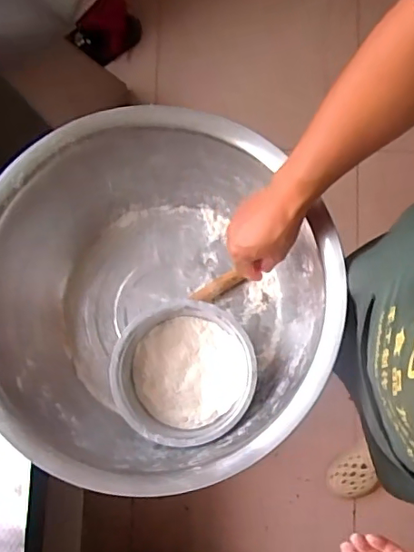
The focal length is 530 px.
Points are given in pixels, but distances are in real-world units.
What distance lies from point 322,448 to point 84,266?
86.4 cm

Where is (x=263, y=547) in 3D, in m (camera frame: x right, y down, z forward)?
(0.145, 0.699, 1.290)

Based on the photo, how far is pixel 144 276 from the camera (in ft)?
2.584

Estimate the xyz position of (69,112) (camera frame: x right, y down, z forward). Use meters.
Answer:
(-0.353, -0.420, 1.480)

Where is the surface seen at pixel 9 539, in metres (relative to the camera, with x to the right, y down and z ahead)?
(-0.345, 0.463, 0.917)

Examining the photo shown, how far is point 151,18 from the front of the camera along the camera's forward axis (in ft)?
5.263

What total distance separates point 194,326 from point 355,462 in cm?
77.2

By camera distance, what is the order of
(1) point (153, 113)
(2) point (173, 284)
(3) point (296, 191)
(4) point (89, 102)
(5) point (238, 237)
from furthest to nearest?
(4) point (89, 102), (2) point (173, 284), (1) point (153, 113), (5) point (238, 237), (3) point (296, 191)

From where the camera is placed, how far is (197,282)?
77.7cm

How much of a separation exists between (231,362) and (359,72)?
1.335 feet

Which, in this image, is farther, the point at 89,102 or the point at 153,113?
the point at 89,102

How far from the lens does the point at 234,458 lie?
57.8 centimetres

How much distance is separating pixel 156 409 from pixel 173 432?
0.052 metres

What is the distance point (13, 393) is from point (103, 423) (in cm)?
12.3

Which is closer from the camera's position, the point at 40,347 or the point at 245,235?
the point at 245,235

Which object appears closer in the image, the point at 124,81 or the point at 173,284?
the point at 173,284

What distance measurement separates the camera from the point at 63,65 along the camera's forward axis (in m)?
1.421

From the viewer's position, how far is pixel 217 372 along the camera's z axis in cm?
73.4

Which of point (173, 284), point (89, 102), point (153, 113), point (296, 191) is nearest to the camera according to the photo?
point (296, 191)

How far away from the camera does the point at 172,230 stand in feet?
2.621

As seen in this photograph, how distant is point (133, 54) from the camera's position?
1.615 meters

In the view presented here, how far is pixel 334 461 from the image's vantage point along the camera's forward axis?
4.357ft

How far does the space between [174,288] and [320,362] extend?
0.269m
